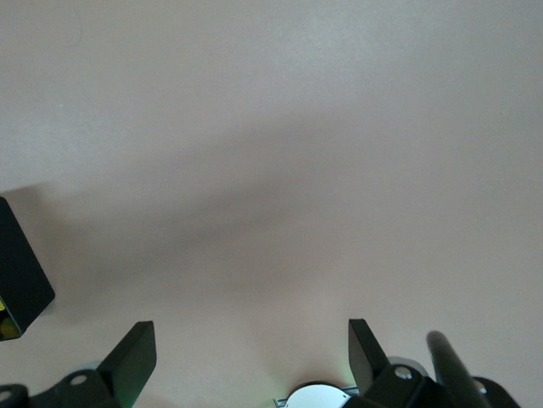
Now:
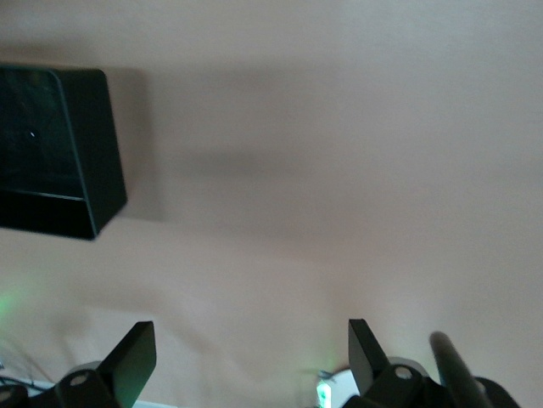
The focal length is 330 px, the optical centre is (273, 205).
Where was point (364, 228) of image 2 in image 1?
[246, 258]
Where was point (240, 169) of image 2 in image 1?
[132, 240]
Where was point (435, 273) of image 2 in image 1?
[321, 278]
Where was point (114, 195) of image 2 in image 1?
[37, 292]
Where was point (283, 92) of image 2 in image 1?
[139, 173]
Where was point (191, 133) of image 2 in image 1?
[85, 223]
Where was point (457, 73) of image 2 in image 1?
[254, 122]
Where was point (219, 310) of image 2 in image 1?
[165, 368]
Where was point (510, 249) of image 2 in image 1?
[366, 239]
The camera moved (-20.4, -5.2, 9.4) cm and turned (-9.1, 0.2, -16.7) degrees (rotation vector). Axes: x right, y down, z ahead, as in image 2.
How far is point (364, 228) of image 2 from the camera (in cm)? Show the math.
In image 1: (246, 258)
Lens distortion: small
Corrected for the turn = (246, 258) rotated by (9.1, -0.2, 16.7) degrees = (239, 196)
Parallax in x = 239 - 364 = -125 px
Pixels from centre = 239 - 273 = -34 px
Depth = (focal length × move right - pixels from centre × move ahead) / parallax = (330 × (-20.4) - (-34) × 9.4) / (-125) = (-6732 - (-319.6)) / (-125) = -6412.4 / (-125) = 51.3 cm
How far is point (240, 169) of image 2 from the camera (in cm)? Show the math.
In image 1: (132, 240)
Lens distortion: small
Corrected for the turn = (132, 240) rotated by (9.1, -0.2, 16.7) degrees = (133, 146)
Parallax in x = 133 - 240 = -107 px
Pixels from centre = 133 - 273 = -140 px
Depth = (focal length × move right - pixels from centre × move ahead) / parallax = (330 × (-20.4) - (-140) × 9.4) / (-107) = (-6732 - (-1316)) / (-107) = -5416 / (-107) = 50.6 cm
